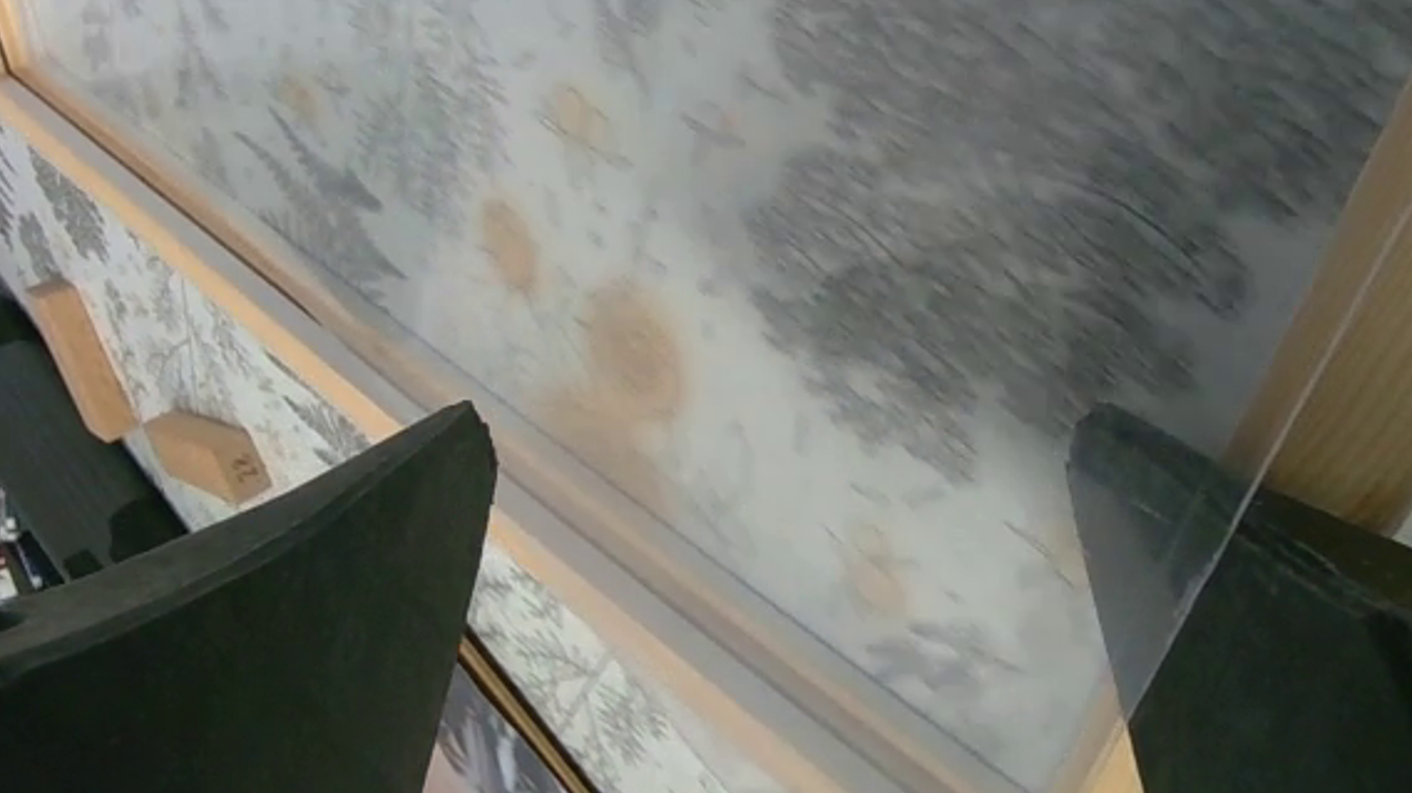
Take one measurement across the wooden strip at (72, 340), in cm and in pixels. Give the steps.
Real size ~ 7.8 cm
Endpoints: (45, 285), (120, 436)
Apparent size = sqrt((120 - 45)**2 + (436 - 285)**2) = 169 px
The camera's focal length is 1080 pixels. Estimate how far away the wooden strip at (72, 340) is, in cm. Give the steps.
Distance = focal length * real size / apparent size = 1080 * 7.8 / 169 = 49.8 cm
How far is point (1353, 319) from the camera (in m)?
0.111
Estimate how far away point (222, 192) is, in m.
0.323
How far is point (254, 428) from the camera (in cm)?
39.8
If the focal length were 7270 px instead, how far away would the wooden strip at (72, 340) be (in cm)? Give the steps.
Distance = focal length * real size / apparent size = 7270 * 7.8 / 169 = 335.5 cm
